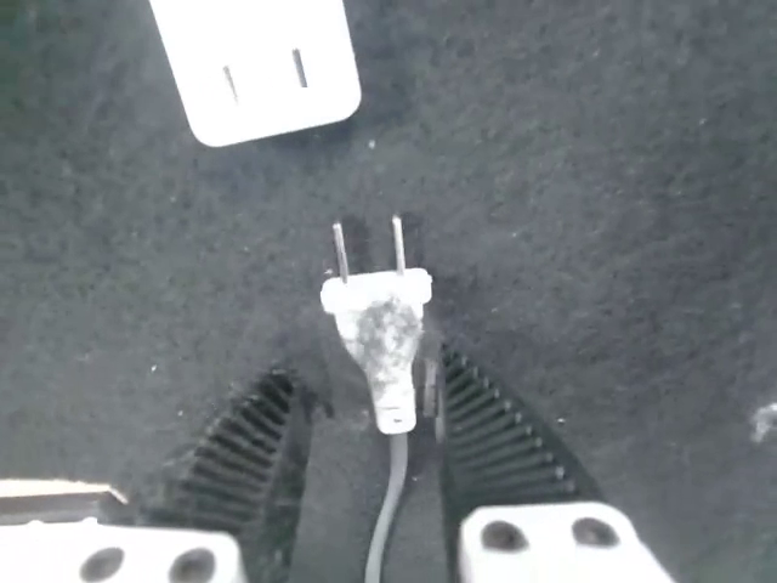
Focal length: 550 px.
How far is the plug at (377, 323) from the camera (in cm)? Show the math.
Real size ~ 2.0 cm
Opposite edges: (334, 318), (422, 329)
Size in the image = sqrt((422 - 334)**2 + (329 - 318)**2) = 89 px
Distance = focal length * real size / size in the image = 550 * 2.0 / 89 = 12.4 cm
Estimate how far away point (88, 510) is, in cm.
15.4
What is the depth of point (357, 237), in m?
0.125
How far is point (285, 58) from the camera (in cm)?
9.2
